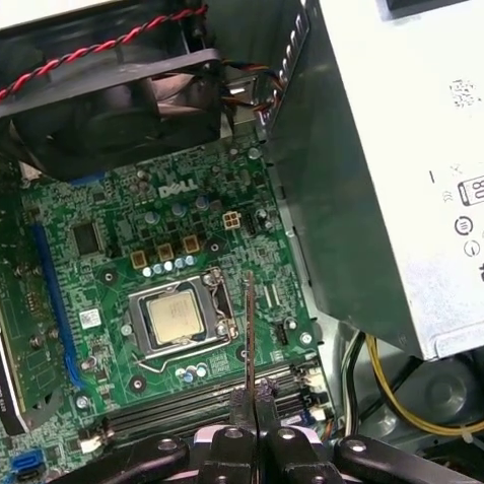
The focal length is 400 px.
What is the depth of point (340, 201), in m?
0.18
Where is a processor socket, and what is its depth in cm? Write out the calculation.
Position in the image: (182, 315)
Edge pixels: (133, 329), (230, 301)
Apparent span = sqrt((230 - 133)^2 + (329 - 301)^2) = 101 px
Physical span: about 6.8 cm
Distance from the camera = focal length * physical span / apparent span = 400 * 6.8 / 101 = 26.9 cm
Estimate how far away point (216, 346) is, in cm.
27.2
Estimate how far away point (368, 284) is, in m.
0.17
